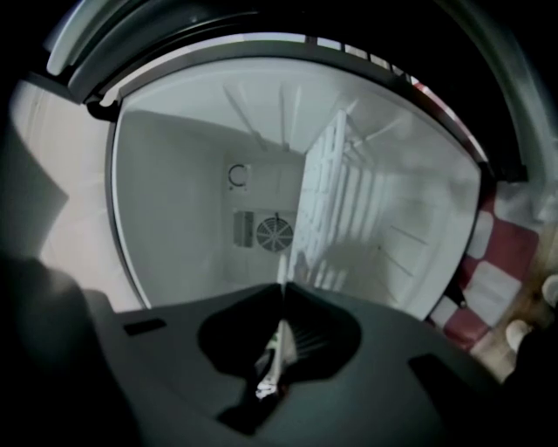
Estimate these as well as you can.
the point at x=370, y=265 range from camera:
0.28 meters
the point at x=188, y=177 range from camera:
0.17 meters
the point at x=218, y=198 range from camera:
0.26 meters
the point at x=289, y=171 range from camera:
0.26 meters
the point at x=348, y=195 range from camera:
0.27 meters
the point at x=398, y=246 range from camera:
0.21 meters
